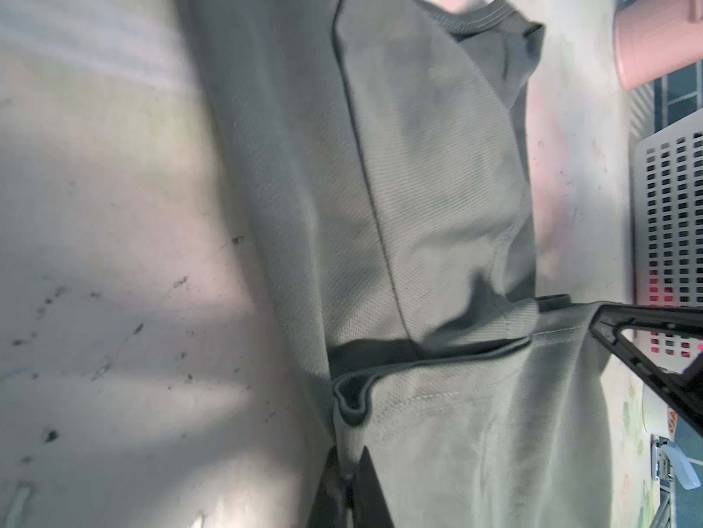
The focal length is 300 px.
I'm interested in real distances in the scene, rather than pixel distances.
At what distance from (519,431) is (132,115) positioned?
0.739 feet

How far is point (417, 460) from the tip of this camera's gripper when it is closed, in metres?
0.052

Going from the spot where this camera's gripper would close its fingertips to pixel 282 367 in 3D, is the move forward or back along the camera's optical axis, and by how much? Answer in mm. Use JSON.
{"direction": "forward", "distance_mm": 19}

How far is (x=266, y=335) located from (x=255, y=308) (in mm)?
10

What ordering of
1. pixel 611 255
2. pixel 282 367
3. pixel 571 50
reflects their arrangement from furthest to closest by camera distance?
pixel 611 255, pixel 571 50, pixel 282 367

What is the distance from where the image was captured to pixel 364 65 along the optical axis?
0.119 meters

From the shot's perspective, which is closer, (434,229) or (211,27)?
(211,27)

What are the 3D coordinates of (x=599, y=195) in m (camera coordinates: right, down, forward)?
(0.281, -0.071, 0.346)

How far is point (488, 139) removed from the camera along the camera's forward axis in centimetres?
15.9

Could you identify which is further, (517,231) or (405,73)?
(517,231)

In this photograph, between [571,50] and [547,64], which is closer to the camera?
[547,64]

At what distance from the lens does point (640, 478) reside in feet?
1.408

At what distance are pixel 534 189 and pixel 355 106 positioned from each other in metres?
0.192

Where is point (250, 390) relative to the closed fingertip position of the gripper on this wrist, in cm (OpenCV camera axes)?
(-3.4, -1.5, 1.2)

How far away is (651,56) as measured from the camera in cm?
38.9

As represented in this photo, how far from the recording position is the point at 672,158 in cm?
39.1

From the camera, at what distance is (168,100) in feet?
0.308

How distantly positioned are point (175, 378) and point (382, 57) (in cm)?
13.4

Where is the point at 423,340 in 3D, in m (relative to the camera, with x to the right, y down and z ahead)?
(0.031, 0.032, 0.129)

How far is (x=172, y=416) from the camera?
8.8 cm

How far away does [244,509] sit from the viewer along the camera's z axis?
3.85 inches

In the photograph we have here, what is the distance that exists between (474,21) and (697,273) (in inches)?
16.28

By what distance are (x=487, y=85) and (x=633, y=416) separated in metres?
0.505

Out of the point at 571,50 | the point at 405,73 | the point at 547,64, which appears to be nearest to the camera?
the point at 405,73

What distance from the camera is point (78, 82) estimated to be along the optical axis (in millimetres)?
82

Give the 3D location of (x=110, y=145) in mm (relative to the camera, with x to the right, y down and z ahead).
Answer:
(-69, -31, 85)

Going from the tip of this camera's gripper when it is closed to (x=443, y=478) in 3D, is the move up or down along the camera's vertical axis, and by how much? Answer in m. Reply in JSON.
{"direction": "down", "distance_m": 0.035}
